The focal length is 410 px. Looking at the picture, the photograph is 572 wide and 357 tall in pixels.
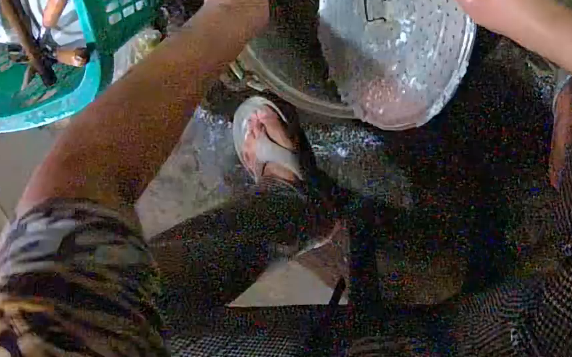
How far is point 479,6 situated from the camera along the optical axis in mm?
271

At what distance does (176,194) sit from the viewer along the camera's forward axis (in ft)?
2.683

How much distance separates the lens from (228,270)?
554 millimetres

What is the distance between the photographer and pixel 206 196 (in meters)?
0.786

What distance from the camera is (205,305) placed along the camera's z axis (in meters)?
0.544

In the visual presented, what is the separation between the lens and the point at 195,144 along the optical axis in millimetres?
725

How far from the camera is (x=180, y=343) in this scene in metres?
0.504

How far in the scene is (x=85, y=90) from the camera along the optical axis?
1.394 feet
